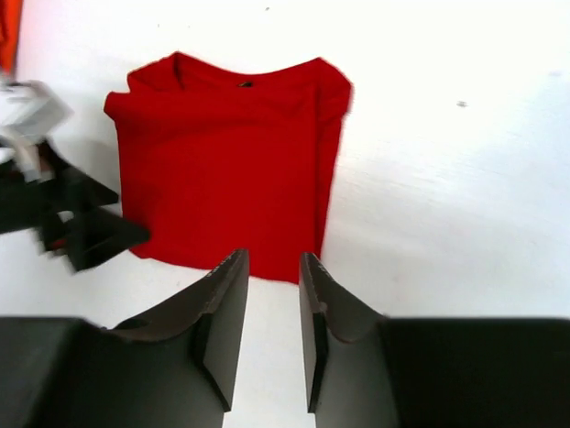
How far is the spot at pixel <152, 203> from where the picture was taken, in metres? 0.436
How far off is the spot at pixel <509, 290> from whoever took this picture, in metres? 0.348
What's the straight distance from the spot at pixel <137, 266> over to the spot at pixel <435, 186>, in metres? 0.375
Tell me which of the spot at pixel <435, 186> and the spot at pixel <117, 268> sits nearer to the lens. spot at pixel <435, 186>
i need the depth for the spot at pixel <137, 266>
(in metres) 0.470
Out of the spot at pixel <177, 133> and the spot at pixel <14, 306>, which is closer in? spot at pixel <177, 133>
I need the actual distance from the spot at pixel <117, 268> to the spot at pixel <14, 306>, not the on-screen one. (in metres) 0.225
